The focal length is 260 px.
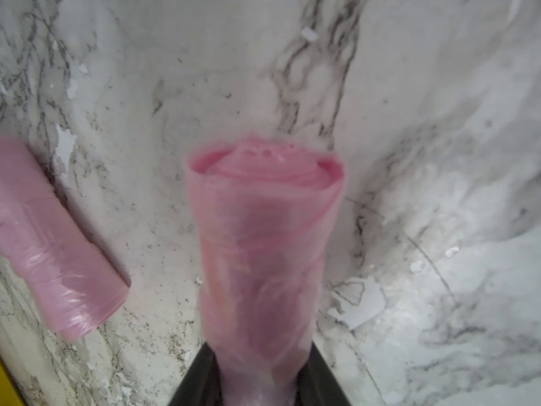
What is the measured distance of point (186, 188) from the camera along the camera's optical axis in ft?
0.37

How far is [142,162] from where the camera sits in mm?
114

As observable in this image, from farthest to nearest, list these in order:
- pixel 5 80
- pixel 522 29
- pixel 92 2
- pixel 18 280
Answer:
pixel 18 280 → pixel 5 80 → pixel 92 2 → pixel 522 29

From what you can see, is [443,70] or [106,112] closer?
[443,70]

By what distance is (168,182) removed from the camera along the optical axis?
0.11m

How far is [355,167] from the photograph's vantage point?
0.294 ft

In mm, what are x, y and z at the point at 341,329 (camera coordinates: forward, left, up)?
(113, -30, -51)

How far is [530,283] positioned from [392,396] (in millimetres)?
70

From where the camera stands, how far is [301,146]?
0.301ft

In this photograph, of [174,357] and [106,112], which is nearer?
[106,112]

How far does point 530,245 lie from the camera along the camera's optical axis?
8.3 centimetres

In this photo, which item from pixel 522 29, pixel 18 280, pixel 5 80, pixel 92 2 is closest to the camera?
pixel 522 29

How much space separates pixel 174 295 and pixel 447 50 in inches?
5.80

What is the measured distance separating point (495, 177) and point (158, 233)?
0.13 metres

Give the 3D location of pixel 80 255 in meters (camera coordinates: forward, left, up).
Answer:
(0.126, 0.099, -0.026)

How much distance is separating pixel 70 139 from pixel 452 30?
0.514ft

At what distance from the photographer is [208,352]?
3.28 inches

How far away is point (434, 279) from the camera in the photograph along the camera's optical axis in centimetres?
9.5

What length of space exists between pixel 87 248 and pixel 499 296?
17.8cm

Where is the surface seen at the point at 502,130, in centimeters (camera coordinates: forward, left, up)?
(7.6, -6.3, 1.8)

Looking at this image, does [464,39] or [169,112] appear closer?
[464,39]

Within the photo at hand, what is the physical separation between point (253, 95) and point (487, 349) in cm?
11.9

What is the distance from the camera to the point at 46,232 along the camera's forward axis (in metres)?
0.12
